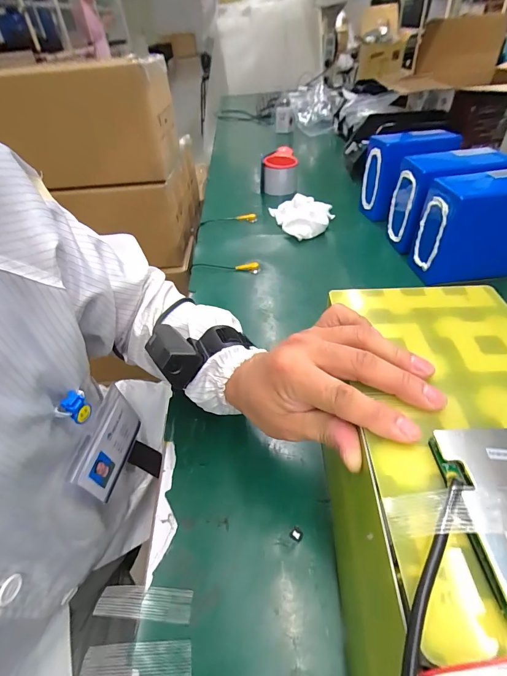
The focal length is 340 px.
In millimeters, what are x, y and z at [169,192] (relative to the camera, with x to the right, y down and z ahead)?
(-193, -336, 792)

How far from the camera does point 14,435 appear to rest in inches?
9.53

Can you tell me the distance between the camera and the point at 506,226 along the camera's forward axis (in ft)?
1.550

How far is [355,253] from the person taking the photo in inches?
25.54

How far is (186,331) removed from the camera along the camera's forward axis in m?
0.341

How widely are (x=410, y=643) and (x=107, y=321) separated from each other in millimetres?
318

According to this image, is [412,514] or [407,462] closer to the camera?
[412,514]

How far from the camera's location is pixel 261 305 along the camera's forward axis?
1.734 ft

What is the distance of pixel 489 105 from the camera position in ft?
2.989

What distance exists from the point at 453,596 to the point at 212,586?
19.1 centimetres

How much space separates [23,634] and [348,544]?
299 millimetres

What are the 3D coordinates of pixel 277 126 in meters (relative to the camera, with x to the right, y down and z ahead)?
(0.105, -0.938, 1.520)

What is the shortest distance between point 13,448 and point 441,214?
0.568 m

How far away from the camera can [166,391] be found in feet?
1.940

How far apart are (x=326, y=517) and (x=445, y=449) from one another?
0.161m

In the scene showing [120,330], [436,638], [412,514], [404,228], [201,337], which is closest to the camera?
[436,638]

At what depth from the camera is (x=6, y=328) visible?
0.234 meters

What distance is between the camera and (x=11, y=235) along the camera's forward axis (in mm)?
220

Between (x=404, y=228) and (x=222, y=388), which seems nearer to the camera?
(x=222, y=388)

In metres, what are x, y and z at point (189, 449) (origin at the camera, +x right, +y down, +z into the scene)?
(-0.066, 0.115, 0.355)

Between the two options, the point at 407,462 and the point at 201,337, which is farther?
the point at 201,337

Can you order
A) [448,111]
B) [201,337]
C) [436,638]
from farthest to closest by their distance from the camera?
[448,111], [201,337], [436,638]

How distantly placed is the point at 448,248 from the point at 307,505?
422 mm
